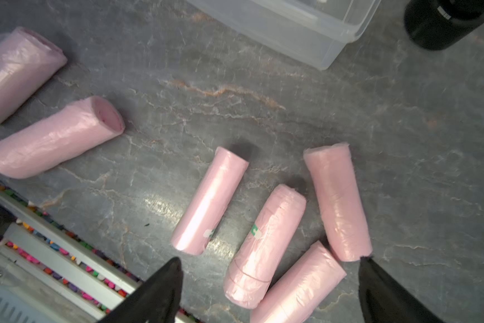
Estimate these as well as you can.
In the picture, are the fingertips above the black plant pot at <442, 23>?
No.

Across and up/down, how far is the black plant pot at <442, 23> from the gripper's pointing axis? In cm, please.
Aligning the claw with the black plant pot at <442, 23> in the end effector's frame takes 22.3 cm right and 13.1 cm up.

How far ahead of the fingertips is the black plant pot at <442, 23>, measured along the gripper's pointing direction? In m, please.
0.230 m along the approach axis.

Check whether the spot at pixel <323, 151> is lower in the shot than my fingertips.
No.

